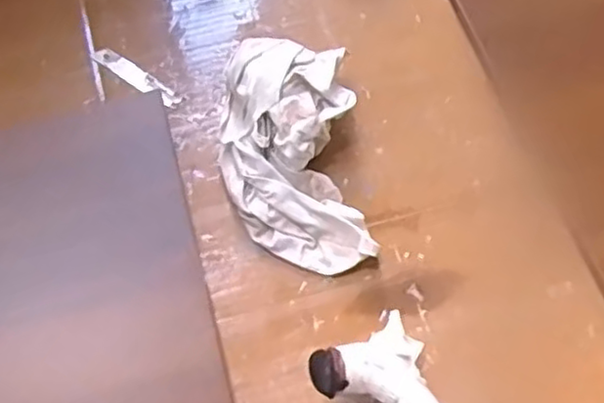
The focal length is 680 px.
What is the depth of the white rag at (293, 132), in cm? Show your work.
Edges: (275, 37), (309, 272)
Physical size ≈ 19.7 cm
Apparent size = sqrt((309 - 275)^2 + (272 - 37)^2) = 237 px
Distance from the camera = focal length * physical size / apparent size = 680 * 19.7 / 237 = 56.5 cm
